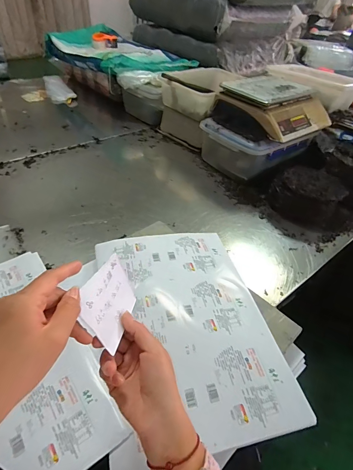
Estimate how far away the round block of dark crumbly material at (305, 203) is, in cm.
98.7
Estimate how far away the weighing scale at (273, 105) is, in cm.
109.8
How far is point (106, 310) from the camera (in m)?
0.36
